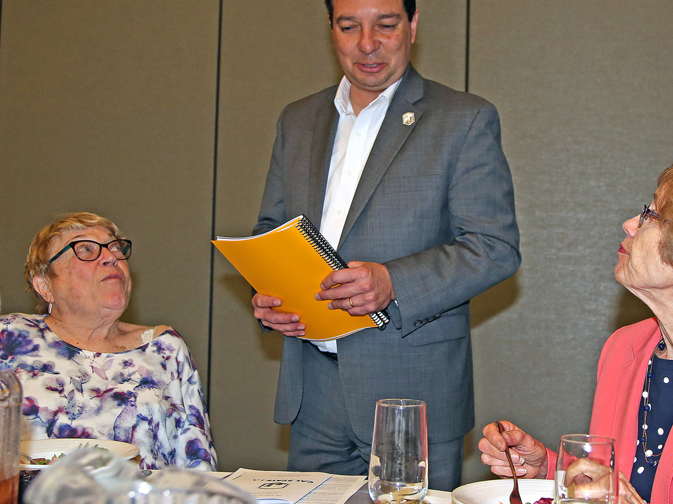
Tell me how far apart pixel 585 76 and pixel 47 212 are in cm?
298

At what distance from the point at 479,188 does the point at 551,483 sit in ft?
3.27

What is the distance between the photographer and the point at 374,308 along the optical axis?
212cm

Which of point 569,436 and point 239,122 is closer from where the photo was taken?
point 569,436

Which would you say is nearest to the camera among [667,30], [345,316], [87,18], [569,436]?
[569,436]

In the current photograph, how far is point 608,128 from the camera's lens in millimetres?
4044

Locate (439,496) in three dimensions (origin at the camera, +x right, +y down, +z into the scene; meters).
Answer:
(0.19, 0.45, 1.56)

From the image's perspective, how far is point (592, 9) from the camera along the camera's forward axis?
4059 millimetres

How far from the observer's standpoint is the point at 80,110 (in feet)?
15.4

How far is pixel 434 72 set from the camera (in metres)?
4.24

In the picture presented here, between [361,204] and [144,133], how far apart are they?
2.58 m

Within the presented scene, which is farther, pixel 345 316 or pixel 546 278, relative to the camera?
pixel 546 278

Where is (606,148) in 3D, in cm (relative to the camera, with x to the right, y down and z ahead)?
(133, -51, 405)

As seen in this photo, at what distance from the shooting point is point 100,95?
468 centimetres

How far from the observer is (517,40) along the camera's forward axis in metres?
4.15

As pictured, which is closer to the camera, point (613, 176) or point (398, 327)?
point (398, 327)

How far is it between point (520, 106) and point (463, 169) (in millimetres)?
1979

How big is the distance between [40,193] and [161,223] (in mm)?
749

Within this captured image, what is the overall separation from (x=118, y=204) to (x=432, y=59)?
1868mm

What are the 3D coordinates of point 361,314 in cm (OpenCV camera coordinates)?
(6, 16, 215)

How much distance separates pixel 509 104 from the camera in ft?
13.6

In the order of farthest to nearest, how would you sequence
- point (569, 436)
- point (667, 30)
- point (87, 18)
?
point (87, 18) > point (667, 30) > point (569, 436)

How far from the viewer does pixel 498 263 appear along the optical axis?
7.42 ft
